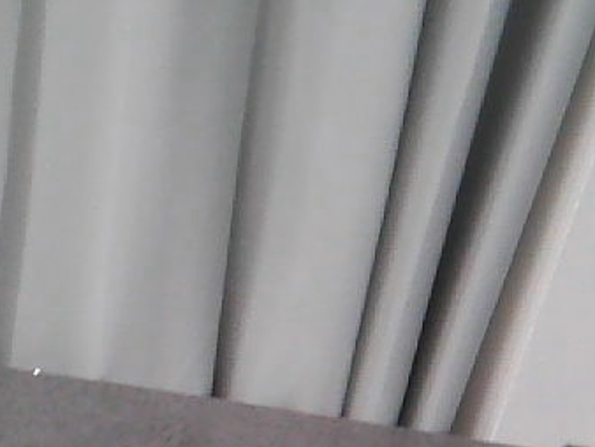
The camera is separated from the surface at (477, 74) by 0.62 metres.
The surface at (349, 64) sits 0.61 metres from the camera.
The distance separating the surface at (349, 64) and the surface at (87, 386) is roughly 0.32 metres.
